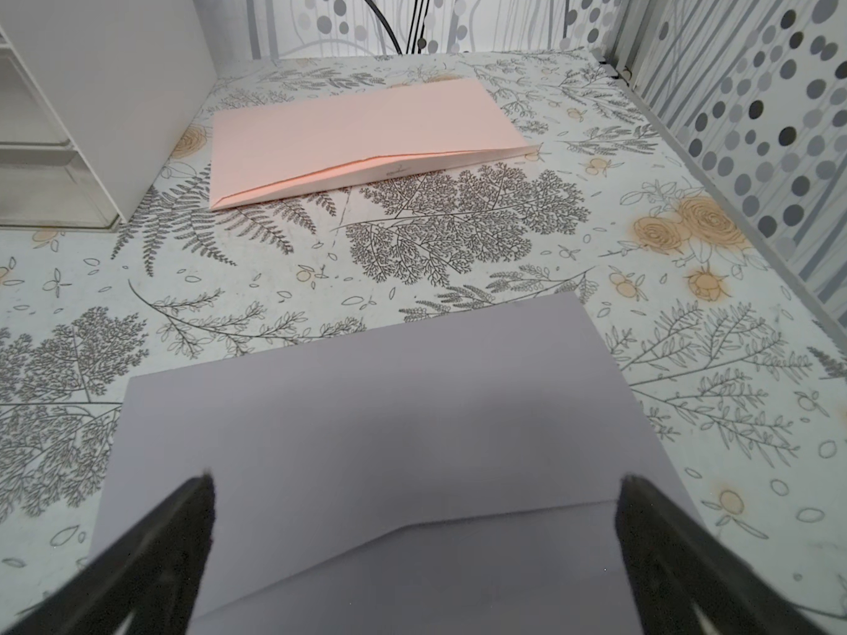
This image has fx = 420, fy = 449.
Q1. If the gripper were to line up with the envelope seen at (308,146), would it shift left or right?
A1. left

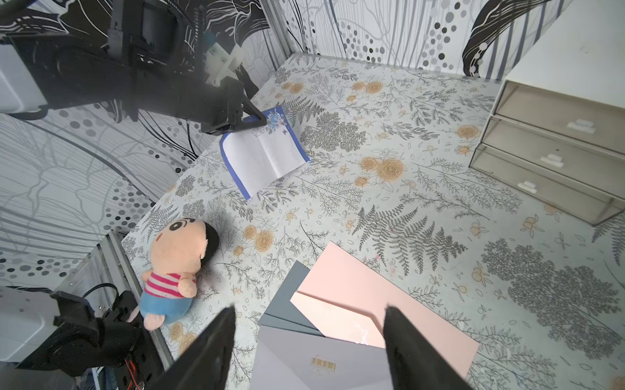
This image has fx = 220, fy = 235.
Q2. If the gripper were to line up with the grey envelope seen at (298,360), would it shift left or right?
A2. left

